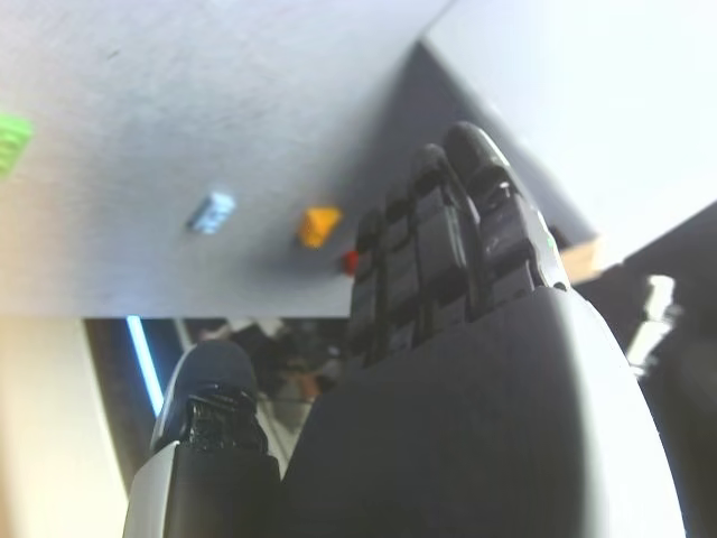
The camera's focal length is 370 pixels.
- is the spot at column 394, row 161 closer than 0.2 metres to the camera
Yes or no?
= No.
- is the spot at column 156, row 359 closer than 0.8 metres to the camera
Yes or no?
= Yes.
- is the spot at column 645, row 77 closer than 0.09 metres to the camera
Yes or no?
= No.
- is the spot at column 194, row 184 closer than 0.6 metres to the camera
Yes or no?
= Yes.
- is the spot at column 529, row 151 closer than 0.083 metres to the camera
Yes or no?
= No.
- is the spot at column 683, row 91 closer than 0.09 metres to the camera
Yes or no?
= No.
